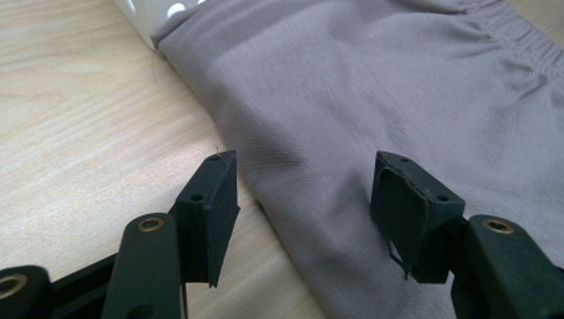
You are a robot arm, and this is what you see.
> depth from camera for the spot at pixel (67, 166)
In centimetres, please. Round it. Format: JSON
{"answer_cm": 11}
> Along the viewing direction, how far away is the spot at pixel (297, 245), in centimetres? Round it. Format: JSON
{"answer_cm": 9}
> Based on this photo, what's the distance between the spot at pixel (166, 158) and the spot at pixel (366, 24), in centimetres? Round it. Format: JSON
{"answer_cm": 13}
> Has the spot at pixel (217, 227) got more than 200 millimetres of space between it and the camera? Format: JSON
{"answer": false}
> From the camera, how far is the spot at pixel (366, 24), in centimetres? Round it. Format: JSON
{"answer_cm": 16}
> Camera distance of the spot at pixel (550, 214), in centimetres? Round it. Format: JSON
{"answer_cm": 13}
